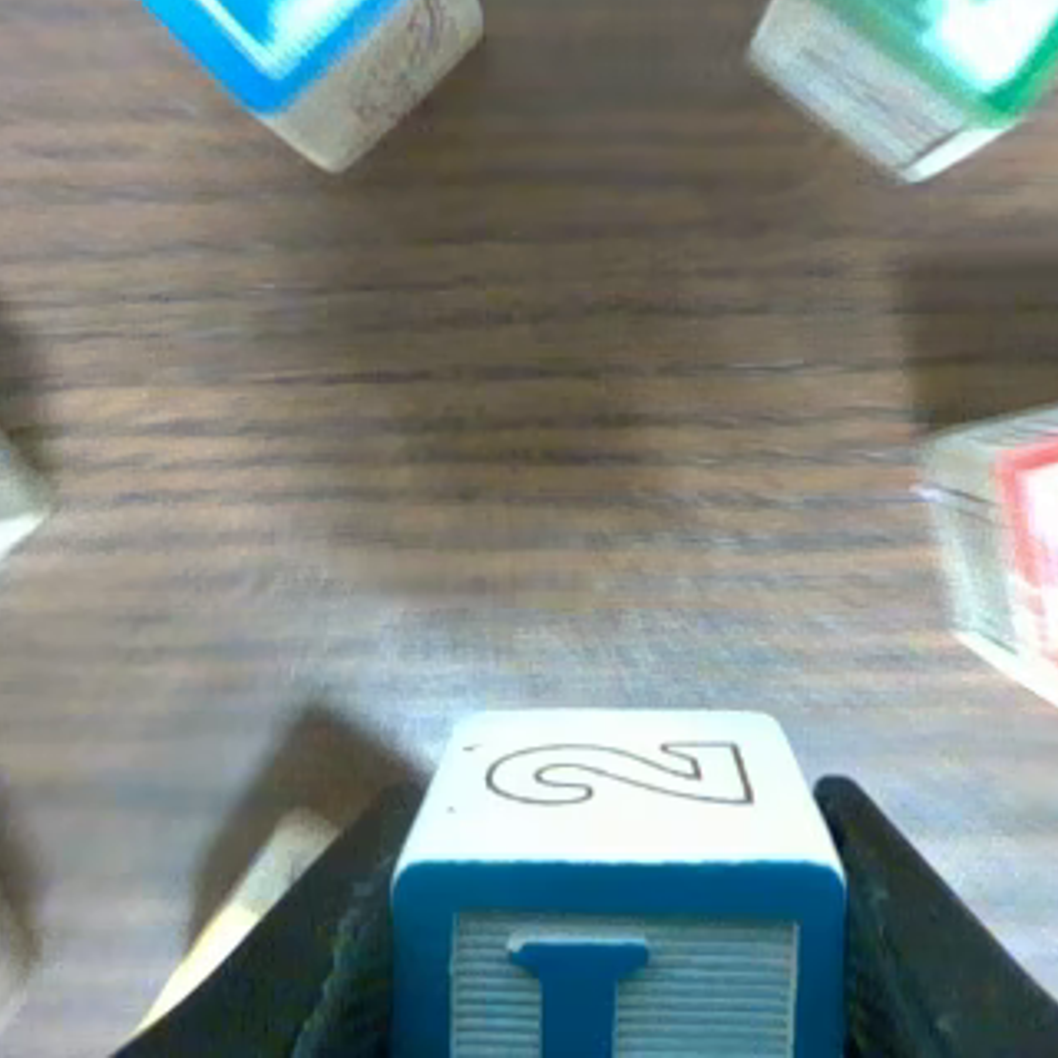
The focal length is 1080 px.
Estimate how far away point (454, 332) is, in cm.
14.8
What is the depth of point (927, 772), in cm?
15.3
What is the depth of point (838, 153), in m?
0.147
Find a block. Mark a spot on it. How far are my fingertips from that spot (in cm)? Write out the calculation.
Where the fingertips would meet: pixel (588, 843), depth: about 9.5 cm
Block: pixel (616, 877), depth: about 7.3 cm
Forward = object depth - fingertip depth = 7.3 - 9.5 = -2.2 cm
Right of the fingertips: about 0.2 cm
Down from the fingertips: about -0.5 cm
Distance = sqrt(forward^2 + right^2 + down^2) = sqrt((-2.2)^2 + 0.2^2 + (-0.5)^2) = 2.3 cm
